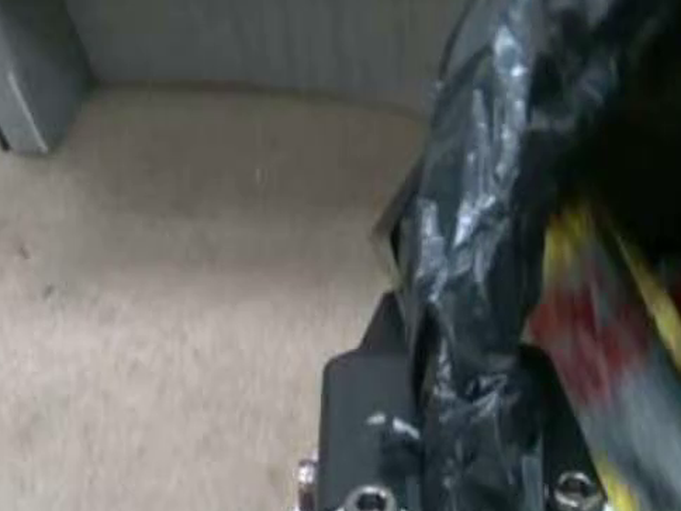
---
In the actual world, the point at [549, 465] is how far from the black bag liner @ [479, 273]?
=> ~24 millimeters.
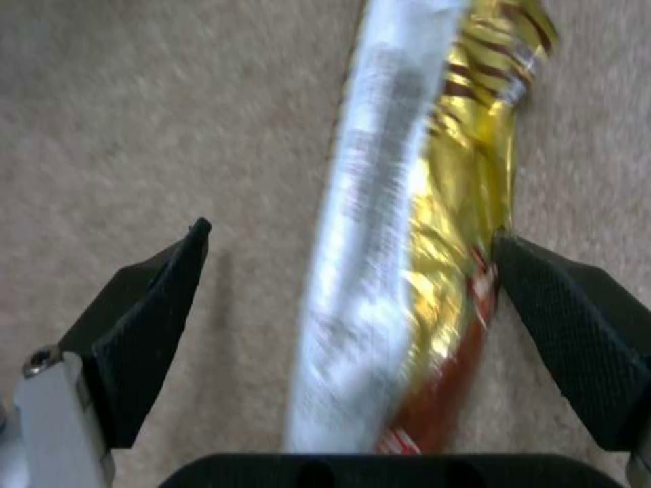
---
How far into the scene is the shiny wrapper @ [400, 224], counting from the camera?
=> ~112 millimeters.
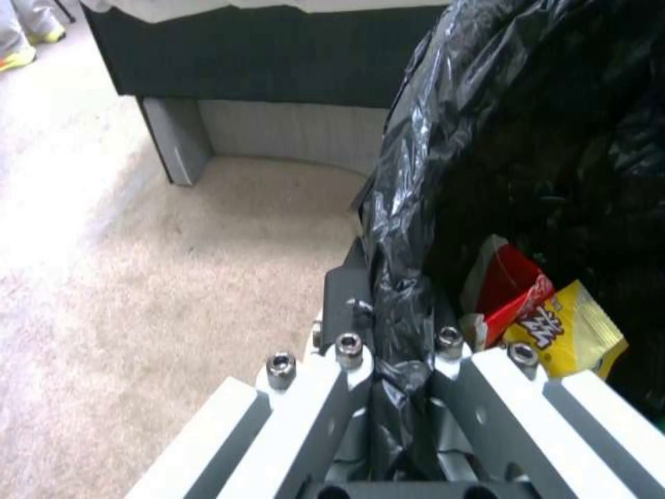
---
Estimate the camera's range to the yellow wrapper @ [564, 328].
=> ~202 millimeters.
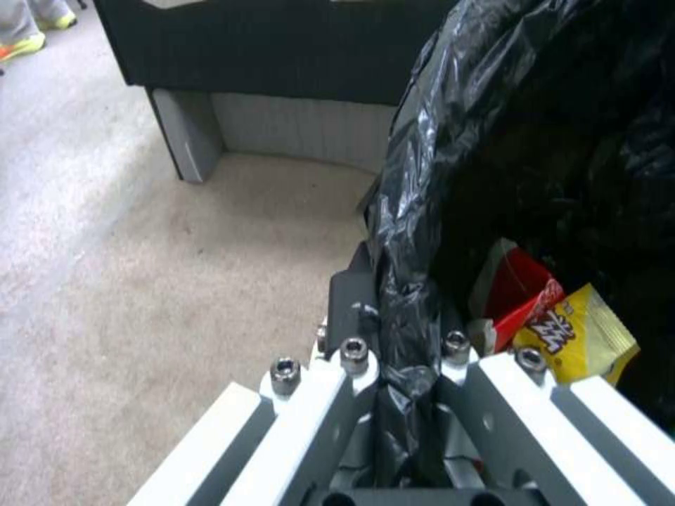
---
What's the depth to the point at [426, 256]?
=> ~102 millimeters.
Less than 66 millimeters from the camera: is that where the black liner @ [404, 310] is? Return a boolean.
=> False
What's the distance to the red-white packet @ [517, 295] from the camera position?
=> ~212 millimeters.
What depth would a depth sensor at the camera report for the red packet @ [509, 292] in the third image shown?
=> ~213 millimeters.
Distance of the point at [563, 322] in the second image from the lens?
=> ~85 millimeters.
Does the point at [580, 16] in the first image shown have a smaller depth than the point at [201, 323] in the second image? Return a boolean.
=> True
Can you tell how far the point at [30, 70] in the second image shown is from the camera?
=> ~166 millimeters.
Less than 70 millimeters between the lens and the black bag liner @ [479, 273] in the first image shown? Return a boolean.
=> False
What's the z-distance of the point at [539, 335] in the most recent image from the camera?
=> ~207 millimeters.
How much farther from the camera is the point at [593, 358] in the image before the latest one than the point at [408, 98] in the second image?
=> 78 millimeters.
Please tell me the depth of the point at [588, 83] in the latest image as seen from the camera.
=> ~153 millimeters.
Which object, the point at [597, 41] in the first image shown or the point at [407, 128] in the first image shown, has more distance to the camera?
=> The point at [407, 128] in the first image shown.
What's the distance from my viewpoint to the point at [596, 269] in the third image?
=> ~218 millimeters.
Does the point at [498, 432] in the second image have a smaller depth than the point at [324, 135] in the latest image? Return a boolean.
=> True
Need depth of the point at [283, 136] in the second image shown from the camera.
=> ~146 millimeters.
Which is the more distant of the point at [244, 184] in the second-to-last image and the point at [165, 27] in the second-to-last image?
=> The point at [244, 184] in the second-to-last image.
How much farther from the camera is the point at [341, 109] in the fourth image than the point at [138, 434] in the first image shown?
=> 167 millimeters.
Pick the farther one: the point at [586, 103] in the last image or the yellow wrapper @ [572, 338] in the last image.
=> The yellow wrapper @ [572, 338] in the last image.
